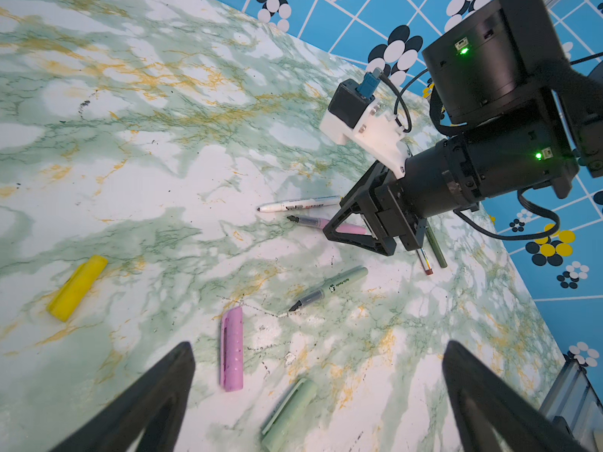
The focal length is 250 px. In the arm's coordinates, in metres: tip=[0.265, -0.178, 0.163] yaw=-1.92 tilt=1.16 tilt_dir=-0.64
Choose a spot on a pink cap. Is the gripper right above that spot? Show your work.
Pink cap: at (231, 348)
Where the gripper would land: (208, 378)
Error right in the image ≈ 0.011 m
Error up in the image ≈ 0.019 m
Image right, in the arm's axes = (cos(yaw), sin(yaw)) = (cos(-1.92), sin(-1.92)) = (-0.342, -0.940)
Image up, in the arm's axes = (-sin(yaw), cos(yaw)) = (0.940, -0.342)
Move = error right × image right + error up × image up = 0.011 × (-0.342, -0.940) + 0.019 × (0.940, -0.342) = (0.014, -0.017) m
Target = tip + move = (0.265, -0.178) + (0.014, -0.017) = (0.279, -0.195) m
Distance to move = √(0.014² + (-0.017)²) = 0.022 m
Lined up (within 0.02 m)? 0.022 ≥ 0.02, so no
